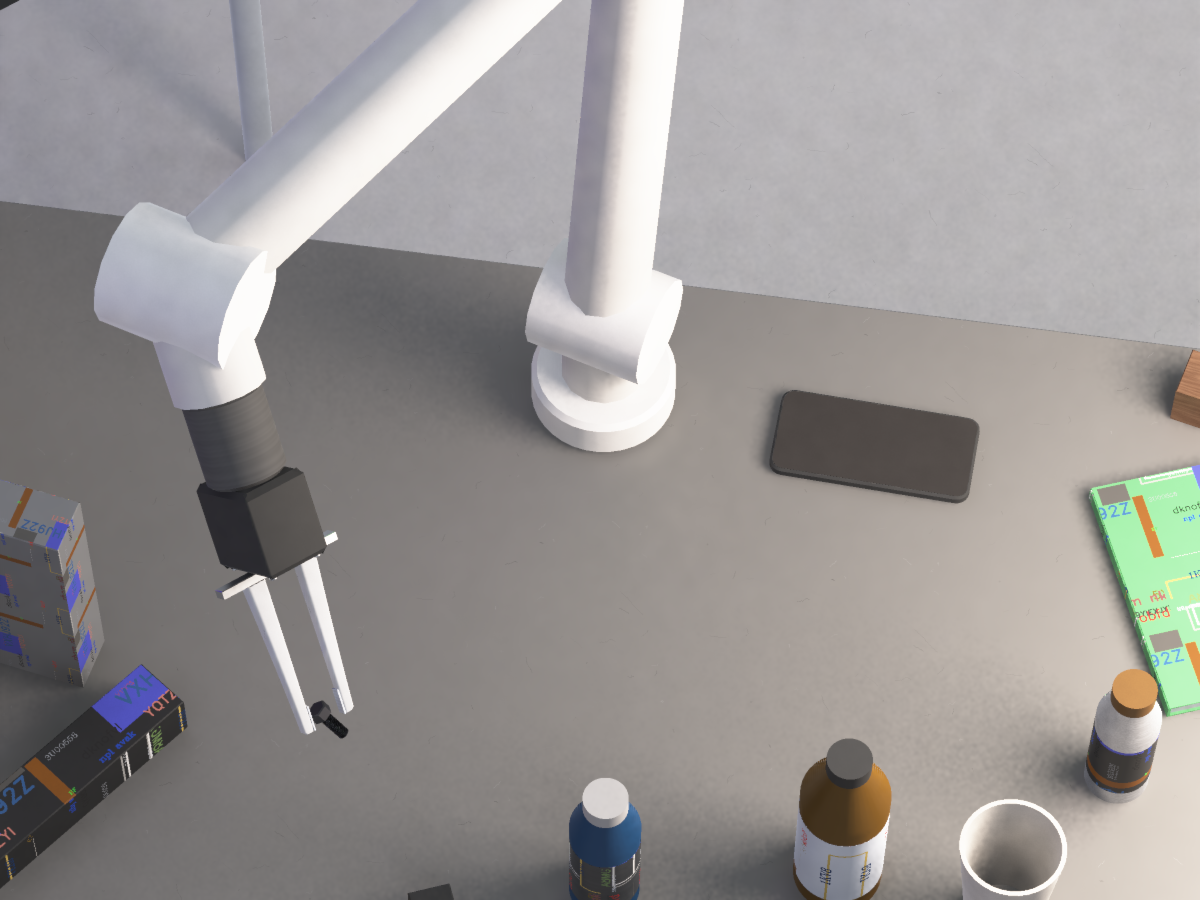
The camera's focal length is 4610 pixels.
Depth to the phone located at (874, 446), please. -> 3.27m
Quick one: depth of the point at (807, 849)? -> 3.04m
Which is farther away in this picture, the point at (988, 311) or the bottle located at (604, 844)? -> the point at (988, 311)
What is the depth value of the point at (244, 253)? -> 2.79m
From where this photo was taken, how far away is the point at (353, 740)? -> 3.16m
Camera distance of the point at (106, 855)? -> 3.11m
